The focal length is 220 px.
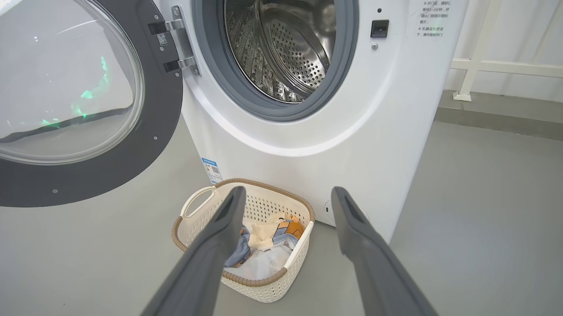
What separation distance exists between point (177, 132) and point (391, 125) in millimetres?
1077

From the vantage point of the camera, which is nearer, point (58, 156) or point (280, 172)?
point (58, 156)

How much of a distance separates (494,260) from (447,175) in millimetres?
291

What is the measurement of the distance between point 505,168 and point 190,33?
3.219ft

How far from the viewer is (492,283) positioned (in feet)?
1.340

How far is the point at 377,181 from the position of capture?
39.7cm

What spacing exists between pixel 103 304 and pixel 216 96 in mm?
529

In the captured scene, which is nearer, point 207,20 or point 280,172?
point 207,20

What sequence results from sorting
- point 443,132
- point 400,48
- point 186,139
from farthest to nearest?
point 186,139 → point 443,132 → point 400,48

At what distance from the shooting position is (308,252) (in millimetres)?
510

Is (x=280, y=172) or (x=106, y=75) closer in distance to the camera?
(x=106, y=75)

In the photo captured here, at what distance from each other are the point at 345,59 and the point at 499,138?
0.897 meters

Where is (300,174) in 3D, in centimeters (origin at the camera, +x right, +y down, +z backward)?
(4.7, 4.0, -49.4)

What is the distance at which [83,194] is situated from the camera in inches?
16.04

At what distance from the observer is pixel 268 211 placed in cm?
57.0

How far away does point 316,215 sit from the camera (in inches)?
21.83

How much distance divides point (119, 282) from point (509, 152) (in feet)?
4.108

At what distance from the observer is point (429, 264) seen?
45.6 cm

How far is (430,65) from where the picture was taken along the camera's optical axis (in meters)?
0.261

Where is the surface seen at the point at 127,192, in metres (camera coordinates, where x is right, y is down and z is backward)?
(-0.545, 0.128, -0.776)

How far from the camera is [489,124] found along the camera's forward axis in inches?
33.73

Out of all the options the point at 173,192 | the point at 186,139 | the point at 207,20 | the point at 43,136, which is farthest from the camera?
the point at 186,139

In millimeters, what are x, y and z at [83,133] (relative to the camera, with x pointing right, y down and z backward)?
(-347, -42, -377)
